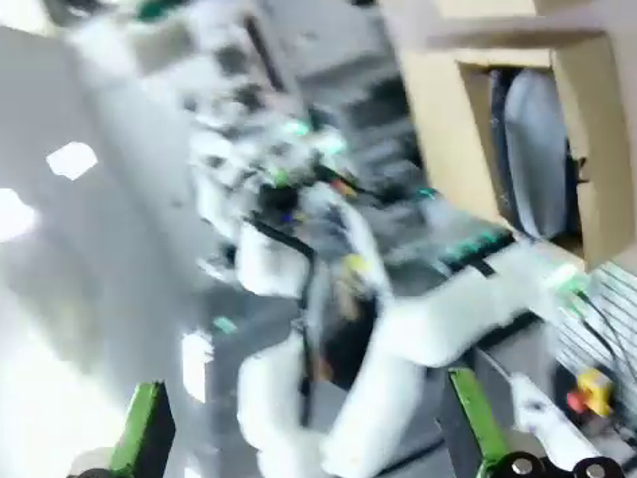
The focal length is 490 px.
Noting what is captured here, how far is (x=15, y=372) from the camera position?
2.054 meters

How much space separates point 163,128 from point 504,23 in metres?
5.426

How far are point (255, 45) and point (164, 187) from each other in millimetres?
3858

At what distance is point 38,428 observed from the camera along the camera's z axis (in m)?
2.006

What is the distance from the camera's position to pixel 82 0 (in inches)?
182.68

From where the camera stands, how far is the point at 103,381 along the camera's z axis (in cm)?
290.1

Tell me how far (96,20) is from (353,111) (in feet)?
13.367

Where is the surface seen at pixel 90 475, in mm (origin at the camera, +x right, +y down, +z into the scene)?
(-54, 57, 100)

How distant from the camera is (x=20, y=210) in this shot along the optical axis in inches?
109.42

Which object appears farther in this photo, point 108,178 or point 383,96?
point 108,178

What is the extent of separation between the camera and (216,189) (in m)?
2.158

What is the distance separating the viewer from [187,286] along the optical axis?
610.8cm

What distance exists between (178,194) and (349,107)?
378.3cm

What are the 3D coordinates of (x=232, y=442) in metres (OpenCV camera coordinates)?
(-0.750, 1.814, 4.078)

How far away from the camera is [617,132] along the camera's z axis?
0.429 m

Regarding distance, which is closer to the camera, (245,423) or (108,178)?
(245,423)

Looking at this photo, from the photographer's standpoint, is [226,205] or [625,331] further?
[226,205]
